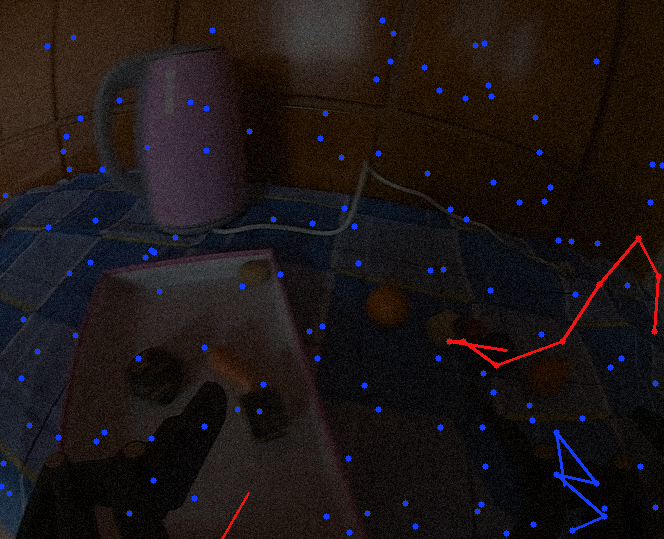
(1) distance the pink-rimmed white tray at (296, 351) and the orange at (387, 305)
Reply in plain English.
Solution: The direct distance between the pink-rimmed white tray at (296, 351) and the orange at (387, 305) works out to 10.0 centimeters.
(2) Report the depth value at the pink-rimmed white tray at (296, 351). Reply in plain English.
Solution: The pink-rimmed white tray at (296, 351) sits 22.8 centimeters from the camera.
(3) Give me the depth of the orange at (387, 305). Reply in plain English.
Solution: The estimated depth of the orange at (387, 305) from the camera is 28.4 centimeters.
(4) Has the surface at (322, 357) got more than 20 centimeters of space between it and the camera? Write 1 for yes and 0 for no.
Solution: 1
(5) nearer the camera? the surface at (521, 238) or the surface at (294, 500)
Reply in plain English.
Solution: Checking the surface at (521, 238) against the surface at (294, 500), the one with less depth is the surface at (294, 500).
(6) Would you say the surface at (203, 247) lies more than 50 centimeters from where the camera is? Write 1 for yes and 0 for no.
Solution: 0
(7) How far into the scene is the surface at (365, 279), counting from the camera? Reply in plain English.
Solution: The surface at (365, 279) has a depth from the camera of 35.0 centimeters.
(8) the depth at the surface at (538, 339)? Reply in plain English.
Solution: The surface at (538, 339) has a depth from the camera of 31.1 centimeters.
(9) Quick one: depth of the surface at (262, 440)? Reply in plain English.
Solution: The surface at (262, 440) is at a depth of 17.0 centimeters.
